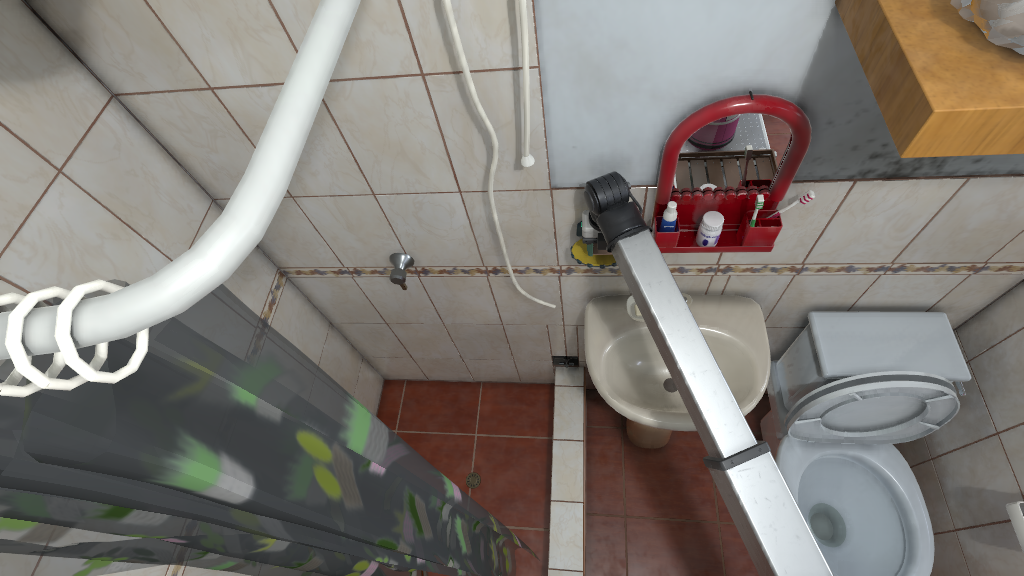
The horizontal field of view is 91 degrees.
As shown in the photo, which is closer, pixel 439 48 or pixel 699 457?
pixel 439 48

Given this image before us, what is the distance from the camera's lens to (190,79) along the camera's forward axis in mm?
910

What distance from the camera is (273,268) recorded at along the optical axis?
56.64 inches

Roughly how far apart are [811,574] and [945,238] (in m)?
0.83

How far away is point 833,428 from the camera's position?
4.900ft

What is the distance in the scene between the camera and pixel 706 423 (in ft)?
2.76

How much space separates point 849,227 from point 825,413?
1.772ft

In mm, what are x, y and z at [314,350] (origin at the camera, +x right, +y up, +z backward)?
(-642, -203, -1654)

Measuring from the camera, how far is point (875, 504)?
155.9 cm

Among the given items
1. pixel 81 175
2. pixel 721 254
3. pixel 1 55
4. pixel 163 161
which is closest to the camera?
pixel 1 55

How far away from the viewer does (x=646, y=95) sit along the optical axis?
0.87 metres

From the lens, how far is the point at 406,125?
965 mm

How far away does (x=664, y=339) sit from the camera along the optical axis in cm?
88.1

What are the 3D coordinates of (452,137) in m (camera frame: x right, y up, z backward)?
(-0.115, 0.291, -0.982)

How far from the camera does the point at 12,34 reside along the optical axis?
787mm

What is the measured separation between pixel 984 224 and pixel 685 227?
24.31 inches

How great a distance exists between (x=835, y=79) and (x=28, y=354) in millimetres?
1019

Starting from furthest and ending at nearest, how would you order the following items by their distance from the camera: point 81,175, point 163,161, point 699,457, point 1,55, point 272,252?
point 699,457 > point 272,252 > point 163,161 > point 81,175 > point 1,55

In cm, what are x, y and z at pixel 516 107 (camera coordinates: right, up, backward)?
(0.8, 32.3, -90.9)

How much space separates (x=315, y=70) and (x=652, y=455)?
1950 mm

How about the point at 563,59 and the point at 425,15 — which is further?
the point at 563,59

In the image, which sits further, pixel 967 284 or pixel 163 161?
pixel 967 284

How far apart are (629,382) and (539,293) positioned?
1.159ft
